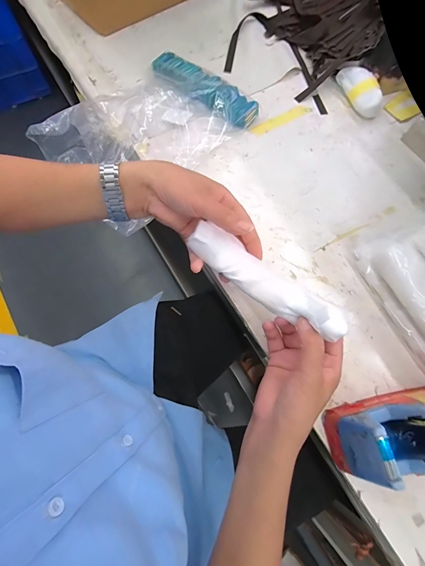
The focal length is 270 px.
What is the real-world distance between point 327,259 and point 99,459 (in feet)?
1.32

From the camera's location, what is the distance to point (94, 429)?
0.24 m

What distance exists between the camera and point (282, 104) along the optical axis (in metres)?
0.55

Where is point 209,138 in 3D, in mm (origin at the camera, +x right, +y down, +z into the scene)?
(-5, -265, 496)

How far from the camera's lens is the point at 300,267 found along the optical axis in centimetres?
43.3

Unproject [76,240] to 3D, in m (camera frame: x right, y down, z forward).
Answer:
(-0.588, -0.184, 1.166)

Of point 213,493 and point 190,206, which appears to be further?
point 213,493

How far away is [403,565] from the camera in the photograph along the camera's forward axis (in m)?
0.32

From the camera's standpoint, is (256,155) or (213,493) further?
(256,155)

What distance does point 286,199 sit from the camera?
472 mm

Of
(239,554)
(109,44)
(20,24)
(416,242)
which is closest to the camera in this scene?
(239,554)

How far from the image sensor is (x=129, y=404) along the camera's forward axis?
1.009 feet

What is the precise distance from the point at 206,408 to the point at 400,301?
0.87 meters

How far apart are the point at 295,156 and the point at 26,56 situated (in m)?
1.53

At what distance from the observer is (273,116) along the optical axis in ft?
1.77

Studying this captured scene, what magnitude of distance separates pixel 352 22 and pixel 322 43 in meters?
0.09

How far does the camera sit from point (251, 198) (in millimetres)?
466

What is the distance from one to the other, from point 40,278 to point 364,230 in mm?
1231

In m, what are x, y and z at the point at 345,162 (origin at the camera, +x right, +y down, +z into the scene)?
(0.251, -0.228, 0.510)

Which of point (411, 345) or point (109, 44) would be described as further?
point (109, 44)

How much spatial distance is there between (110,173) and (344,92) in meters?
0.54

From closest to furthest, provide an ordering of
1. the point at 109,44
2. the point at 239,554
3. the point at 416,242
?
the point at 239,554
the point at 416,242
the point at 109,44

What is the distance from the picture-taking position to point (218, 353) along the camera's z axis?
49.5 centimetres
